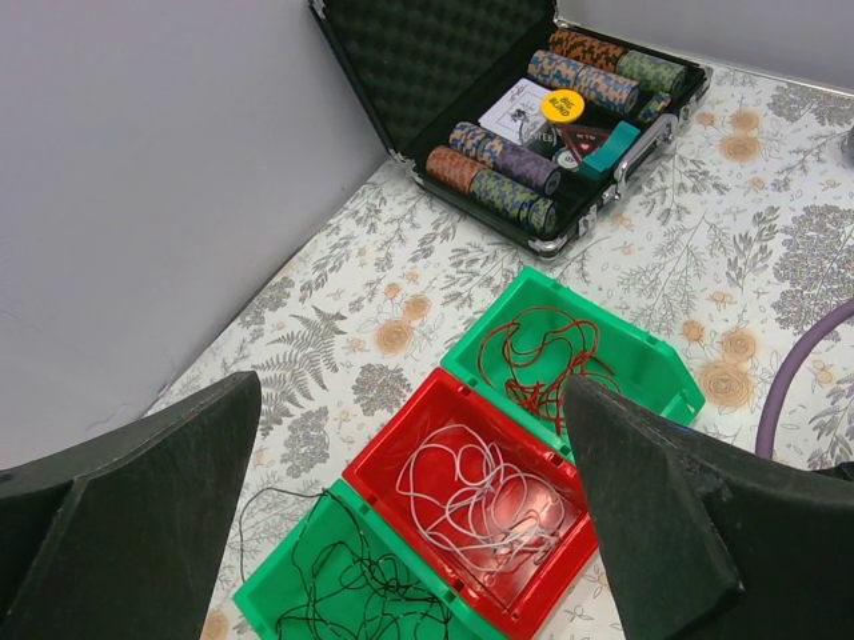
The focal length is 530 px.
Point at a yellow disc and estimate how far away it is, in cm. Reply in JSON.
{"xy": [562, 107], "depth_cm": 61.0}
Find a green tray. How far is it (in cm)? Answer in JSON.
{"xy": [650, 374], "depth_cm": 43.9}
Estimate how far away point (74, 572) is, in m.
0.070
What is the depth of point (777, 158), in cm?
54.4
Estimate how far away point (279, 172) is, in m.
0.575
